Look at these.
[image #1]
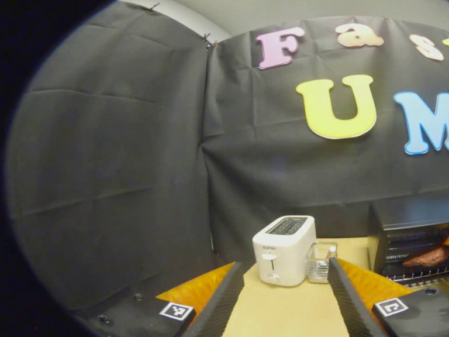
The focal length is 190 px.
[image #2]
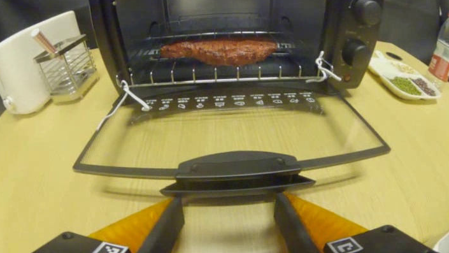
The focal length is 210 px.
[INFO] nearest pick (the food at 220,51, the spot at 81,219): spot at 81,219
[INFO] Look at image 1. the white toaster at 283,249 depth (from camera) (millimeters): 413
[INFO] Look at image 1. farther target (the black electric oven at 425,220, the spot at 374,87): spot at 374,87
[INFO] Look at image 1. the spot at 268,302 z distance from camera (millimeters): 370
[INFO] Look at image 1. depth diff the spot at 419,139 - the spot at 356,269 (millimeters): 342
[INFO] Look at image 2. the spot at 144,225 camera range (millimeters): 105
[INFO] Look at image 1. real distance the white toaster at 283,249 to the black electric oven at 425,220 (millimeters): 369
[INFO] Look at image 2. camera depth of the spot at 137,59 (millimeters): 270
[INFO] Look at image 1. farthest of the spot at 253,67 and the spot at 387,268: spot at 253,67
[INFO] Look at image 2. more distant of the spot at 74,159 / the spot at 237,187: spot at 74,159
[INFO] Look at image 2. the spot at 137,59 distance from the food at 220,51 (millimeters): 131
